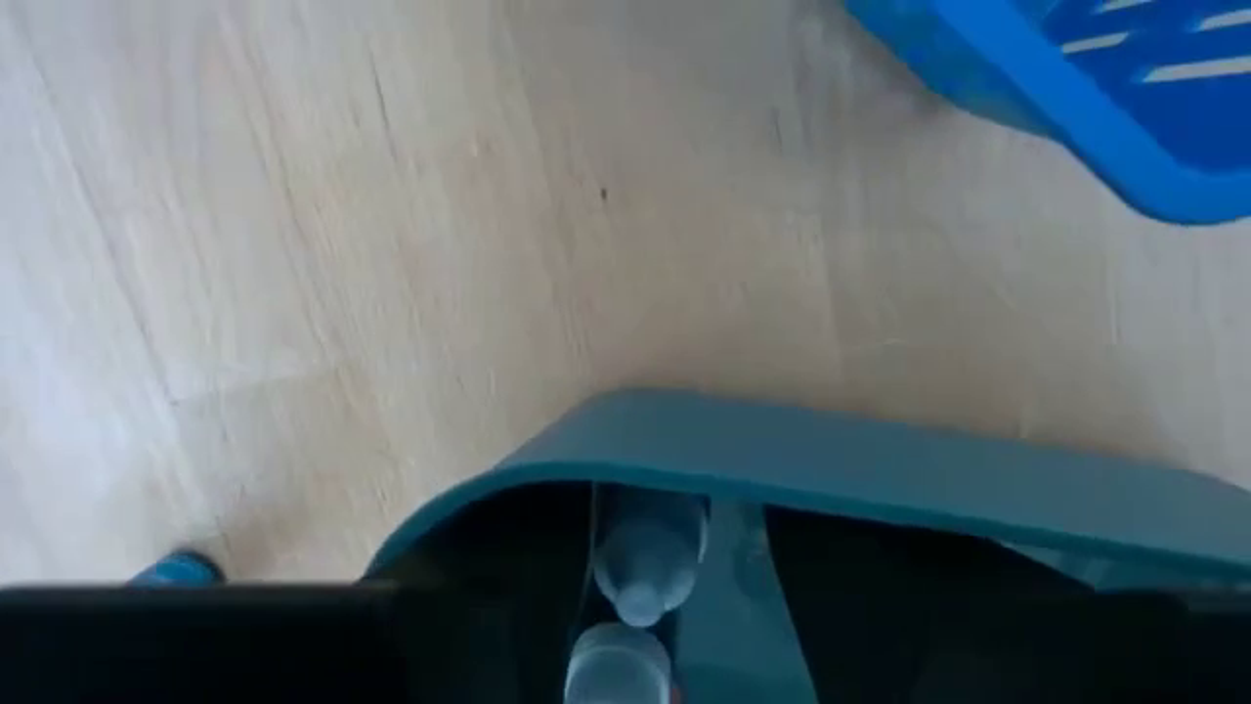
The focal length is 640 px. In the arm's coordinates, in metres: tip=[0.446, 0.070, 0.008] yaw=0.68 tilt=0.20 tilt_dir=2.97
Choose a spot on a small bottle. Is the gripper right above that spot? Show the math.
Small bottle: at (653, 521)
Spot straight below the gripper: (687, 424)
Offset right in the picture: about -0.004 m
Offset up in the picture: about -0.007 m
Picture right, in the arm's axes = (cos(yaw), sin(yaw)) = (cos(0.68), sin(0.68)) = (0.778, 0.629)
Picture up, in the arm's axes = (-sin(yaw), cos(yaw)) = (-0.629, 0.778)
Move = offset right * picture right + offset up * picture up = -0.004 * (0.778, 0.629) + (-0.007) * (-0.629, 0.778) = (0.001, -0.008) m
New position = tip + move = (0.446, 0.070) + (0.001, -0.008) = (0.447, 0.062) m
Length of the move = sqrt(0.001^2 + (-0.008)^2) = 0.008 m
Lined up (within 0.02 m)? 0.008 < 0.02, so yes
